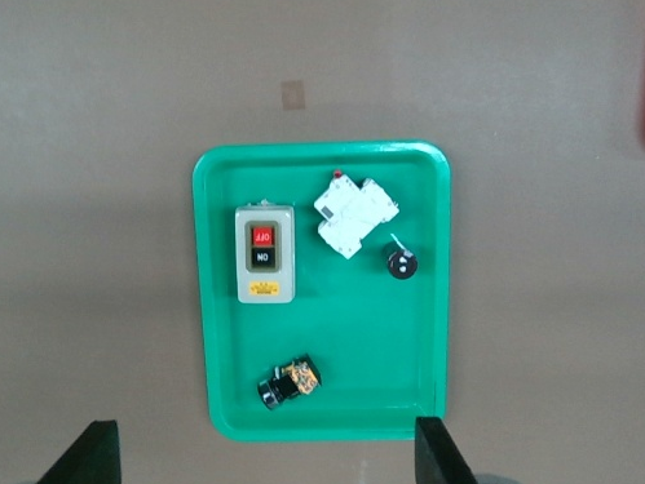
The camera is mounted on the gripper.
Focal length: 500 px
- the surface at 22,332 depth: 22.6 inches
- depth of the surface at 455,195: 21.6 inches
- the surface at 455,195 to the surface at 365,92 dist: 5.8 inches
